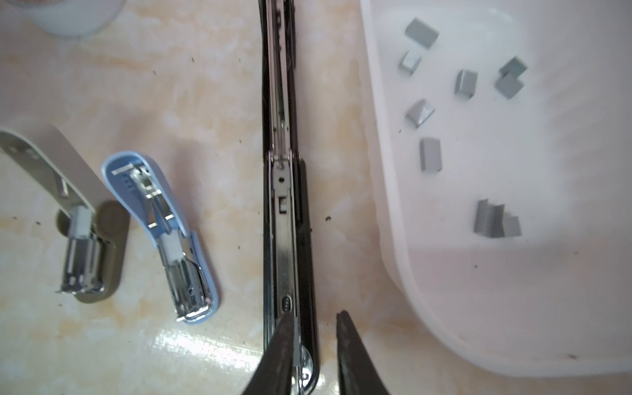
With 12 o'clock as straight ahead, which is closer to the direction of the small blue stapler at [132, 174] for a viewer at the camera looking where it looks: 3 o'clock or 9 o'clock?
9 o'clock

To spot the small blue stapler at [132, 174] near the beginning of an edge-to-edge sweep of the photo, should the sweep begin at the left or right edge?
left

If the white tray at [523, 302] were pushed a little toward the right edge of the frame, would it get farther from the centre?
yes

